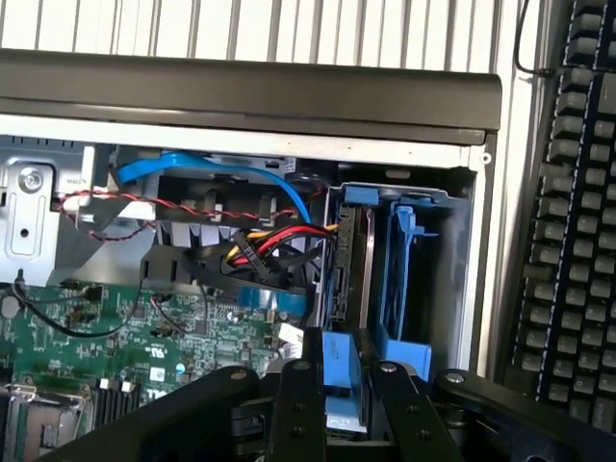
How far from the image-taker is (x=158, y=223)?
0.851ft

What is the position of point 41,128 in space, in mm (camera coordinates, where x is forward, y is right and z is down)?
(193, -137, -55)

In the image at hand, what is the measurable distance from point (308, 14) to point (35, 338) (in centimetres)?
40.3

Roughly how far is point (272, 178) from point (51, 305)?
273 mm

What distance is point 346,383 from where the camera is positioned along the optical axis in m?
0.189

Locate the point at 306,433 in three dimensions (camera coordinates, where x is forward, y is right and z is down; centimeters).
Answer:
(7.4, 0.0, 3.9)

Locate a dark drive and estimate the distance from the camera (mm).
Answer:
(348, 265), 195 mm

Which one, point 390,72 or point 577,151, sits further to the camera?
point 577,151

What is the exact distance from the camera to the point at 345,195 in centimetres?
19.2

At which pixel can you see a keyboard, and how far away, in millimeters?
(568, 242), 303 millimeters

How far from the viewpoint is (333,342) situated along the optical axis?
0.625ft

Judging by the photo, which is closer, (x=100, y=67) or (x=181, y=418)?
(x=181, y=418)

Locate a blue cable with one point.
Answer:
[222,168]

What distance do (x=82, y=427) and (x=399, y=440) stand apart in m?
0.380

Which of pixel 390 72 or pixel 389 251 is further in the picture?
pixel 389 251

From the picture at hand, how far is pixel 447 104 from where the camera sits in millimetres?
173

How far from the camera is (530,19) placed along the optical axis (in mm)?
340

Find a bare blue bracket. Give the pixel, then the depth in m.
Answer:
(403,274), 0.214 m

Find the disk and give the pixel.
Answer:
(344, 361)

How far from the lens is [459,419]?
97 mm

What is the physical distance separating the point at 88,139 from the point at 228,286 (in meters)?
0.106

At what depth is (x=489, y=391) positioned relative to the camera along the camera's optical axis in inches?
3.79
